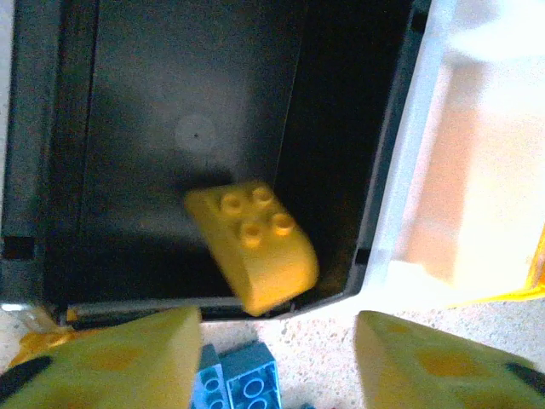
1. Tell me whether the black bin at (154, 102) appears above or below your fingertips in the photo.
In the photo, the black bin at (154, 102) is above the fingertips.
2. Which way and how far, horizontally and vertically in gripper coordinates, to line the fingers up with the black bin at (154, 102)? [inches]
Move the gripper 2.4 inches left and 1.7 inches up.
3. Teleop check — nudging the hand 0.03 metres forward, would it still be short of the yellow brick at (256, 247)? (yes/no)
yes
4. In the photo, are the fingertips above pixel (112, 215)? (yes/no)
No.
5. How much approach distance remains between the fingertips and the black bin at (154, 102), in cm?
I'd say 9.6 centimetres.
